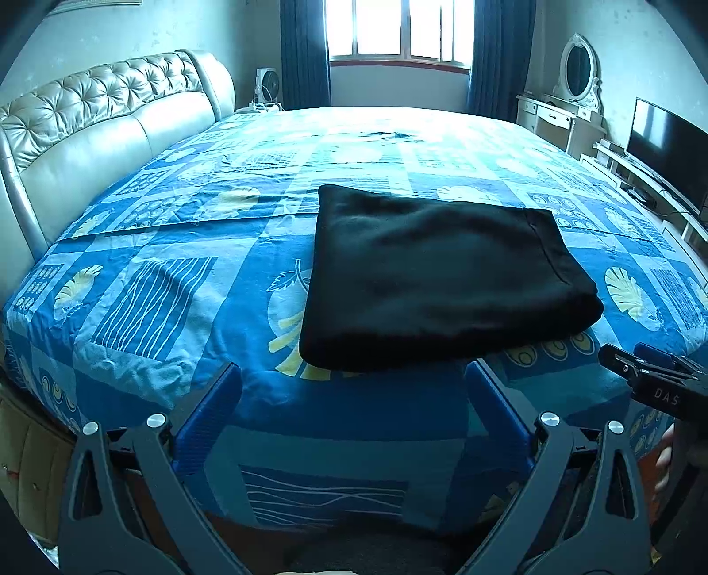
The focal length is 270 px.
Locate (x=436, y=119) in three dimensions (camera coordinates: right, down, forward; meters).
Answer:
(0.377, -0.763, 1.047)

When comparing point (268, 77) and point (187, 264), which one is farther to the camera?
point (268, 77)

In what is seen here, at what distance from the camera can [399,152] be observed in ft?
2.032

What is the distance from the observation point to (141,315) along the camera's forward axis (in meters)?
0.245

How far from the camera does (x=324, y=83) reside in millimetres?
2294

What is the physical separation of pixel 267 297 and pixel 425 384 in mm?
169

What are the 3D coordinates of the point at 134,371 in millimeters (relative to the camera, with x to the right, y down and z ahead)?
(-216, 84, 192)

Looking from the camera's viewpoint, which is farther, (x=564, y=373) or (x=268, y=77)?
(x=268, y=77)

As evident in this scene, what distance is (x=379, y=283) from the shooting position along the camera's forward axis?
0.692ft

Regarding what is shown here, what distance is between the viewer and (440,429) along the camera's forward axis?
170mm

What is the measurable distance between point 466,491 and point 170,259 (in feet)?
1.425

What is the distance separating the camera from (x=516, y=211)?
0.292 metres

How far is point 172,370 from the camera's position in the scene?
7.79 inches

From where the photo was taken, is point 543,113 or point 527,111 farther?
point 527,111

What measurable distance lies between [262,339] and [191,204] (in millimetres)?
391

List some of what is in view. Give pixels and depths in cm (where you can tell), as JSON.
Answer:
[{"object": "blue patterned bed sheet", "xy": [186, 283], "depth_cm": 28.0}, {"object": "padded headboard", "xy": [89, 132]}, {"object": "black pants", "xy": [437, 274], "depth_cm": 22.1}, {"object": "fan", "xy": [267, 86], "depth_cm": 200.5}, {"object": "low stand", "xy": [656, 186]}]

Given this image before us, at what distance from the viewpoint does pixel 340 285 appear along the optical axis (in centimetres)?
20.8

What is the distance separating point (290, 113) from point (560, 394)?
1.586m
